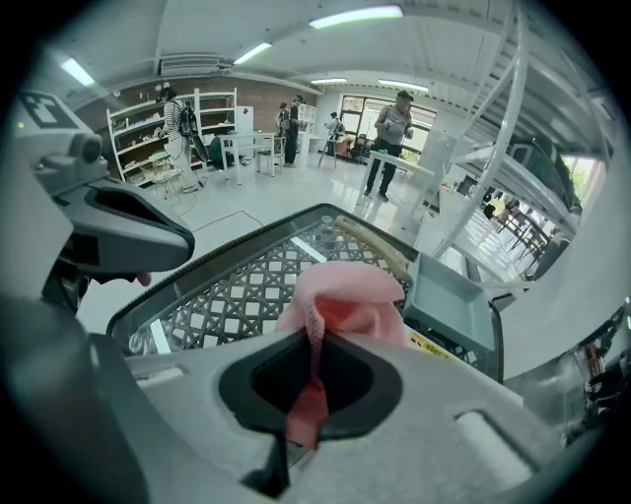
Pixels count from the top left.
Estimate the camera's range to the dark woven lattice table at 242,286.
Roughly 23 cm
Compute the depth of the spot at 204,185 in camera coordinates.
Roughly 207 cm
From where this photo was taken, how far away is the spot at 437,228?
Roughly 164 cm
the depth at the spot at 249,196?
Roughly 188 cm
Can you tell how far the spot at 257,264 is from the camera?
Roughly 27 cm
